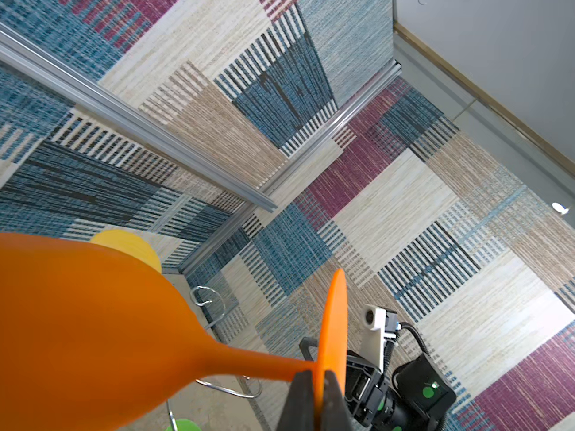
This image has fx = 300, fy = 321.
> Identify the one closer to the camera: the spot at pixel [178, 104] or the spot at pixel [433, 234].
spot at pixel [178, 104]
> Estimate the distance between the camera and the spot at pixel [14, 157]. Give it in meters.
0.524
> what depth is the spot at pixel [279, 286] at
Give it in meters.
0.941
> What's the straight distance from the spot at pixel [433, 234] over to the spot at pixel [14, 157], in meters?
0.887
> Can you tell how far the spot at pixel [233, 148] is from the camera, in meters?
0.789
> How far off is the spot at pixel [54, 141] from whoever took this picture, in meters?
0.541
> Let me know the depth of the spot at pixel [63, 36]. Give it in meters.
0.436
